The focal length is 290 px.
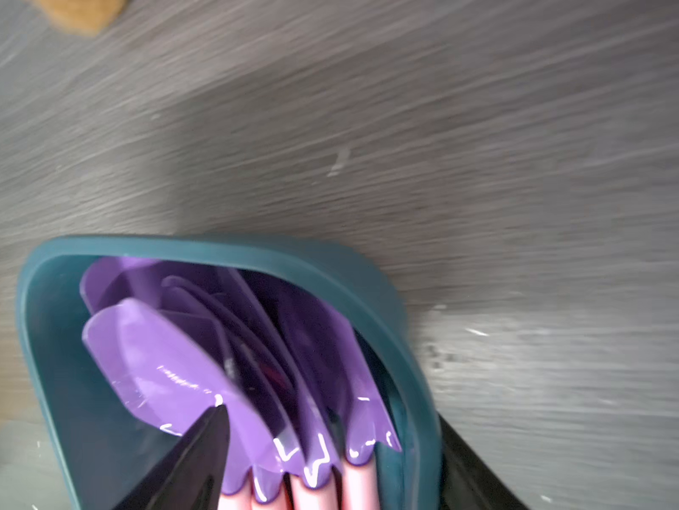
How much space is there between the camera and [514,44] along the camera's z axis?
9.8cm

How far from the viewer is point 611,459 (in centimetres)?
12.1

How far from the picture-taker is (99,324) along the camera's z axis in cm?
10.5

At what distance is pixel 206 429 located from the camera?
7.2 centimetres

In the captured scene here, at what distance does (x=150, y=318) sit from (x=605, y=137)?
165mm

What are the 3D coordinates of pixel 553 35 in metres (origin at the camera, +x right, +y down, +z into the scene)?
(0.067, -0.065, 0.095)

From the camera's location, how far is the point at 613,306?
0.355 ft

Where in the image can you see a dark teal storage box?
(215,247)

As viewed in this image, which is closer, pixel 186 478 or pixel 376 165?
pixel 186 478

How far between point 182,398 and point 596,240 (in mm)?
164

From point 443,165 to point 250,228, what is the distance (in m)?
0.093

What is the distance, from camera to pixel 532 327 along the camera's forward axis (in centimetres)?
11.8

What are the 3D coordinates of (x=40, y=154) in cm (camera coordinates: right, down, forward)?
(-19.4, -6.0, 17.4)

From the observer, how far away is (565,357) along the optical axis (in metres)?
0.117

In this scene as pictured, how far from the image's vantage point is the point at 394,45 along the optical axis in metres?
0.107

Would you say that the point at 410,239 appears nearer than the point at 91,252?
No

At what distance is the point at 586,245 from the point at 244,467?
155 millimetres

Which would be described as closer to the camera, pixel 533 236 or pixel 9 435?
pixel 533 236
